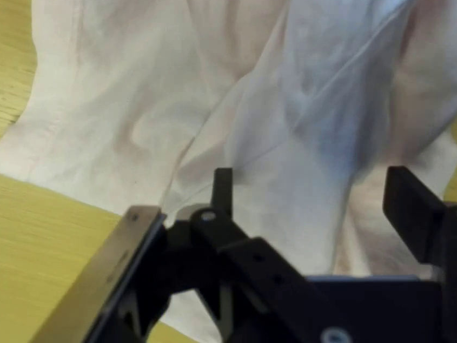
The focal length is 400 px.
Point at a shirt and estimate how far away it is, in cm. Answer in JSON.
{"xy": [113, 111], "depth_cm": 20.1}
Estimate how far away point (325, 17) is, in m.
0.146
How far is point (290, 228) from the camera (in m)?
0.177
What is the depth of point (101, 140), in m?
0.209
